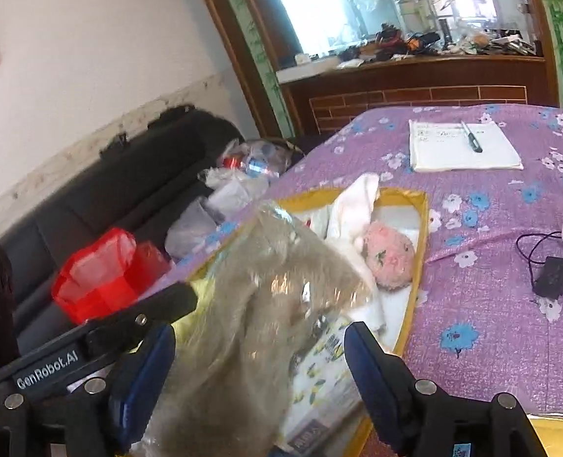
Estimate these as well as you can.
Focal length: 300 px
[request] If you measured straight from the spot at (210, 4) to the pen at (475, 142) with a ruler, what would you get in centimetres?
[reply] 153.7 cm.
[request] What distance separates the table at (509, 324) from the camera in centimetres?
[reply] 16.6 cm.
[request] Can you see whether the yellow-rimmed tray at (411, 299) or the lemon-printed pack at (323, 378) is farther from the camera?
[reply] The yellow-rimmed tray.
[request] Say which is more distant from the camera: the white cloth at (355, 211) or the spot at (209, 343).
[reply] The white cloth at (355, 211).
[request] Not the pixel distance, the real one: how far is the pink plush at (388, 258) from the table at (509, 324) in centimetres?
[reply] 11.2 cm.
